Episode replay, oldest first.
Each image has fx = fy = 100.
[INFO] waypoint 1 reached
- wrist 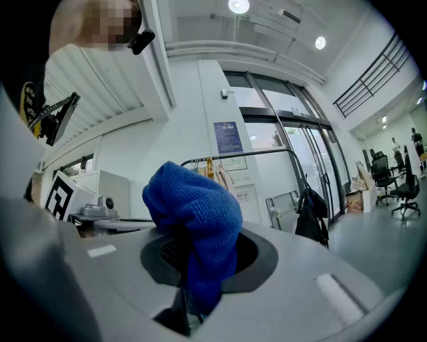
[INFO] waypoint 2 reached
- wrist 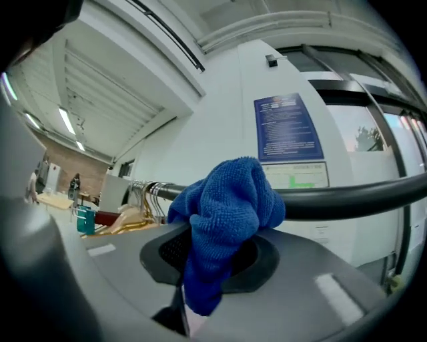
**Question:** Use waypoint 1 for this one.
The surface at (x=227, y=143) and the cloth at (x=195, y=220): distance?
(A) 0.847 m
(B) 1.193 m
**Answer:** (B) 1.193 m

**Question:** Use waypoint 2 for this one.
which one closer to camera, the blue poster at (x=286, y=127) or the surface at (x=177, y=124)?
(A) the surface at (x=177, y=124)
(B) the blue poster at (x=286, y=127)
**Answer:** (B) the blue poster at (x=286, y=127)

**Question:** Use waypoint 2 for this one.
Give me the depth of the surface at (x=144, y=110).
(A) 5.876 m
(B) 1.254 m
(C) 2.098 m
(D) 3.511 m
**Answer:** (B) 1.254 m

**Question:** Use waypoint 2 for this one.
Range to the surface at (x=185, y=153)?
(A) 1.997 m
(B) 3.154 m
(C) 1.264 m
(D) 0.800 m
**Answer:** (D) 0.800 m

